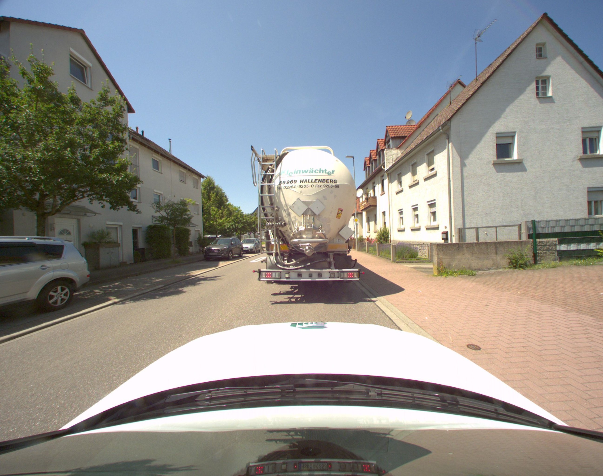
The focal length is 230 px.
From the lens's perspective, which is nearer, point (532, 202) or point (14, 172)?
point (14, 172)

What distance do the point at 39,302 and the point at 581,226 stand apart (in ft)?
50.1

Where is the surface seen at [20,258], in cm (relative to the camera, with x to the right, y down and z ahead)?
(-618, 47, 488)

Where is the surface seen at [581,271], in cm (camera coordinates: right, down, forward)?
(744, 93, 607)

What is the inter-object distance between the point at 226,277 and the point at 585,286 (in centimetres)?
1020

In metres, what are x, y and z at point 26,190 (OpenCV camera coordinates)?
(-9.42, -1.52, 7.62)

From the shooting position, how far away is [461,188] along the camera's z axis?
1106 centimetres

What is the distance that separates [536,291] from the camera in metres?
4.86

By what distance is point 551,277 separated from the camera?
19.0 ft

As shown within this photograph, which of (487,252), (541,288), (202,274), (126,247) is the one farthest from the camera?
(126,247)

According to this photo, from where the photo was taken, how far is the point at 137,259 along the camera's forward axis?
14.0 metres

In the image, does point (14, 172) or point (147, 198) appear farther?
point (147, 198)

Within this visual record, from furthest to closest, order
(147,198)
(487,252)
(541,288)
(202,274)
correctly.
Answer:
(147,198) → (202,274) → (487,252) → (541,288)

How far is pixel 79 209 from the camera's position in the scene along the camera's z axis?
10.8 meters

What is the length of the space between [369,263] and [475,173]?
6.76 metres

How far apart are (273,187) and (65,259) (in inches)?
209

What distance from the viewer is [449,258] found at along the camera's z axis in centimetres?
753

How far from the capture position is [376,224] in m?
24.7

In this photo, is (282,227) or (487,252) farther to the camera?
(487,252)

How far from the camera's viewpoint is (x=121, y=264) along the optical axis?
13.1 m

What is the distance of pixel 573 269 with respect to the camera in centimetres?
645

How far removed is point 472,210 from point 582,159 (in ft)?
18.3

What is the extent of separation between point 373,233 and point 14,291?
80.4 feet
